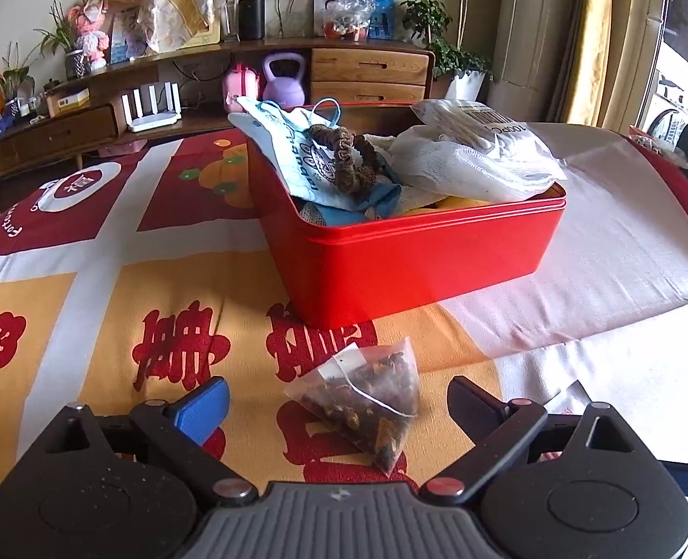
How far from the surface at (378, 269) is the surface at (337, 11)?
60.9 inches
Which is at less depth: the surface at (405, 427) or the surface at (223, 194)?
The surface at (405, 427)
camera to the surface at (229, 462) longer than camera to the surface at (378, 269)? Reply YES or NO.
NO
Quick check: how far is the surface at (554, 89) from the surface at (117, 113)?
77.2 inches
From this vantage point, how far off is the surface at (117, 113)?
47.3 inches
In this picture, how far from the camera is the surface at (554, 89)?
52.8 inches
